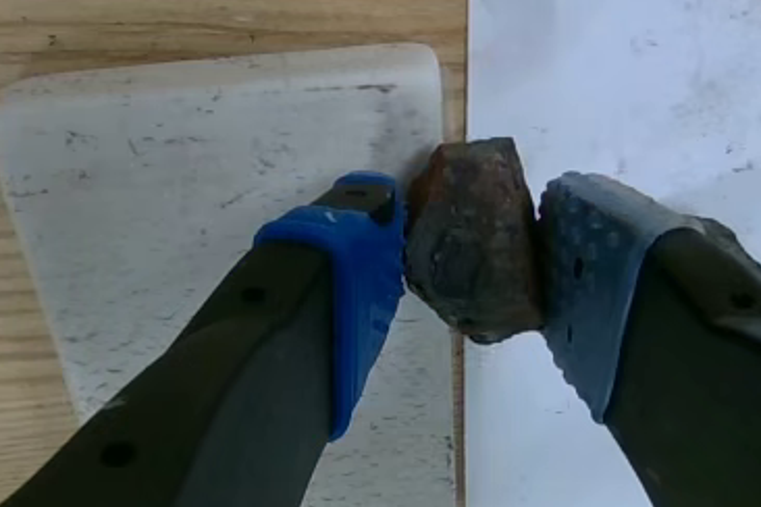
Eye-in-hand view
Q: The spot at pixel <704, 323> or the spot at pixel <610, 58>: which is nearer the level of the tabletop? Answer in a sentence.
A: The spot at pixel <610, 58> is lower.
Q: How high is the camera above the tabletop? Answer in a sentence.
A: It's 0.120 metres up.
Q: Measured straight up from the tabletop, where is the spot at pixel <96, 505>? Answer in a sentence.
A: Its height is 0.066 metres.
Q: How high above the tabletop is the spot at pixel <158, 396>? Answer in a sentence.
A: It's 0.052 metres up.
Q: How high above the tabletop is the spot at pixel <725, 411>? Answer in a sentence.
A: It's 0.052 metres up.
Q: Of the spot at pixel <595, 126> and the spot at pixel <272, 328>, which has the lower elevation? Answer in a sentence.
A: The spot at pixel <595, 126> is lower.
